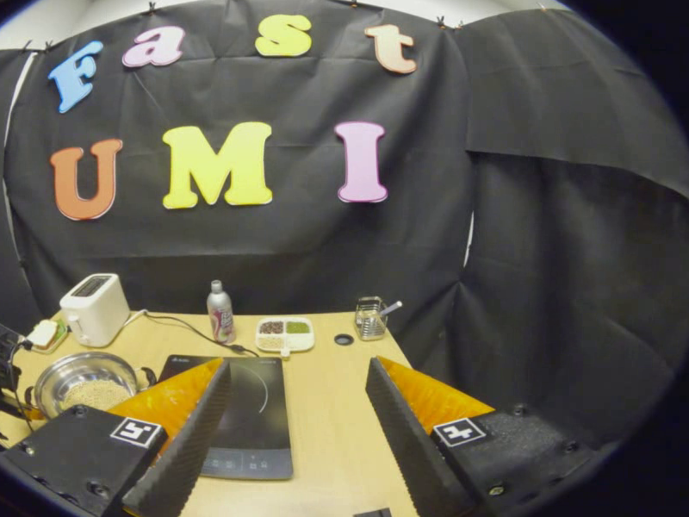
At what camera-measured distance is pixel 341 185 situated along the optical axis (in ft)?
2.675

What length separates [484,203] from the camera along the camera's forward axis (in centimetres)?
86.3

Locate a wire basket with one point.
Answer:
(371, 318)

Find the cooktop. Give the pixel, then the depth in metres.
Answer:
[259, 423], 0.386 metres

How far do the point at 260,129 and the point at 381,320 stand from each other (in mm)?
696

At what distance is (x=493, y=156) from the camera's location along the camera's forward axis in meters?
0.783

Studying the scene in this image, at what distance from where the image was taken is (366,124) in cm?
76.3

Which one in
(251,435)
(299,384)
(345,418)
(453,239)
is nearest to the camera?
(251,435)

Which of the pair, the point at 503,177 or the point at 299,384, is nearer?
the point at 299,384

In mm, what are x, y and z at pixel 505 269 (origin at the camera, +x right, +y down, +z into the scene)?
(528, 39, 791)

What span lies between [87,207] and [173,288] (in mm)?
445

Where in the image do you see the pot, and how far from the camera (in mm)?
(80, 375), 353 mm

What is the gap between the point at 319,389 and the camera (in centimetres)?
53.9

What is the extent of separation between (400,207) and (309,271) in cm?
37.9

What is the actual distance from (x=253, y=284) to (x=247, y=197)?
312mm

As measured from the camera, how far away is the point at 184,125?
2.084 ft

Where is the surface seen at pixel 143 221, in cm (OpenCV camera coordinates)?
(-60.6, -13.0, 68.0)

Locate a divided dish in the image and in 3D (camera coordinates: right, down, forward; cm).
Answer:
[285,334], at (-15.3, 23.3, 70.9)

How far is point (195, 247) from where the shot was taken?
2.478ft

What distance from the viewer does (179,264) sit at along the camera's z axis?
0.754m

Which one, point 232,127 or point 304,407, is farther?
point 232,127
